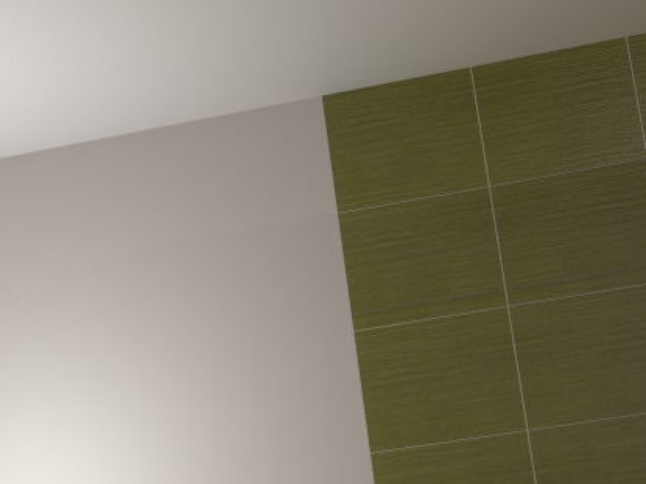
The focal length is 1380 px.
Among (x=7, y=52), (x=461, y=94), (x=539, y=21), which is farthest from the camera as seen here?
(x=461, y=94)

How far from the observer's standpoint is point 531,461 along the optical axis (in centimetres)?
444

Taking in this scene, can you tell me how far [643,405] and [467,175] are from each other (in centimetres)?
96

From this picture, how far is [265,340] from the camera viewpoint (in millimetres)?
4687

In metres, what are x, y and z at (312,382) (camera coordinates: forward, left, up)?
(4.62, 0.04, -0.47)

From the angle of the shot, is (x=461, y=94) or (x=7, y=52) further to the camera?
(x=461, y=94)

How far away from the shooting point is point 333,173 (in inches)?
188

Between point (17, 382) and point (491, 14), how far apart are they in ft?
6.69

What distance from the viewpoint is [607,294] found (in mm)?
4516

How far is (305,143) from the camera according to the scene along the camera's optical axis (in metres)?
4.82

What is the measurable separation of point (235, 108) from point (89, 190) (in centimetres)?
60

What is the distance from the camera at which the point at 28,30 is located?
403cm

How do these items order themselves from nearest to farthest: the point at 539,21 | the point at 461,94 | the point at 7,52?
the point at 7,52
the point at 539,21
the point at 461,94

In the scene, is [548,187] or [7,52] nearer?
[7,52]

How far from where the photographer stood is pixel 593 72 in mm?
4697

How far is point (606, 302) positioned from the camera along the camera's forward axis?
451 centimetres

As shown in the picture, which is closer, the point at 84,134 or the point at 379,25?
the point at 379,25

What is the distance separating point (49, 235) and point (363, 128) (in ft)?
3.87

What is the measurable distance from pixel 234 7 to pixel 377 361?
50.4 inches

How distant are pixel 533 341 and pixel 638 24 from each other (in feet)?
3.58

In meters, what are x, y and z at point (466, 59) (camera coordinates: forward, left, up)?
(4.71, -0.48, 0.61)

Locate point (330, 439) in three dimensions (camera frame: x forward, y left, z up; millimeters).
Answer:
(4570, -26, -659)

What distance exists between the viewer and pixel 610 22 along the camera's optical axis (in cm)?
457
